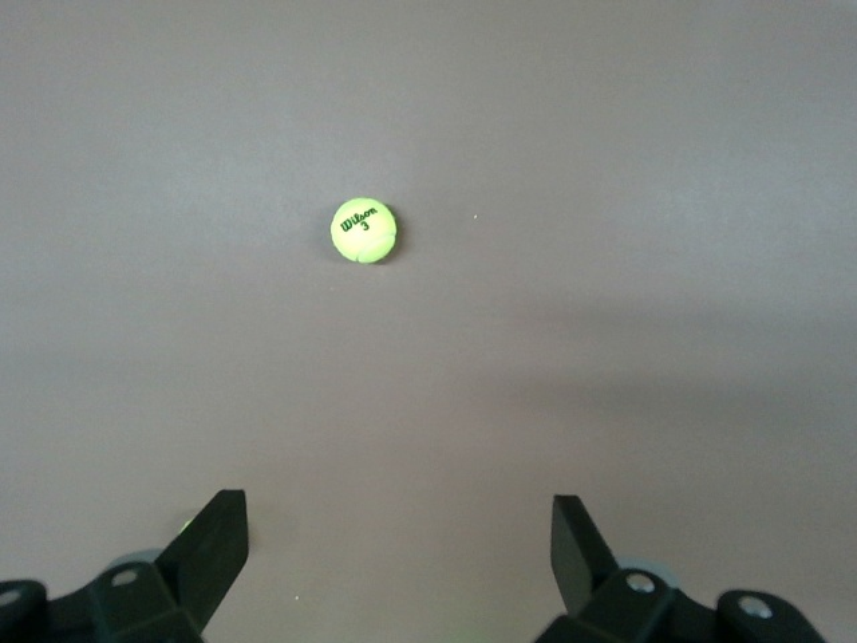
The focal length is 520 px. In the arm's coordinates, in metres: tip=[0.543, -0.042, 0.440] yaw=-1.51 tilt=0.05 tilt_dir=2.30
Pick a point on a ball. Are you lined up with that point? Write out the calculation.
Ball: at (364, 224)
Going straight down, the gripper lands at: (438, 335)
Offset right in the picture ≈ -0.073 m
Offset up in the picture ≈ 0.125 m
Picture right, in the arm's axes = (cos(yaw), sin(yaw)) = (cos(-1.51), sin(-1.51)) = (0.061, -0.998)
Picture up, in the arm's axes = (-sin(yaw), cos(yaw)) = (0.998, 0.061)
Move = offset right × picture right + offset up × picture up = -0.073 × (0.061, -0.998) + 0.125 × (0.998, 0.061) = (0.120, 0.080) m
Target = tip + move = (0.543, -0.042) + (0.120, 0.080) = (0.663, 0.038) m
Length of the move = √(0.120² + 0.080²) = 0.144 m
Lined up (within 0.02 m)? 0.144 ≥ 0.02, so no
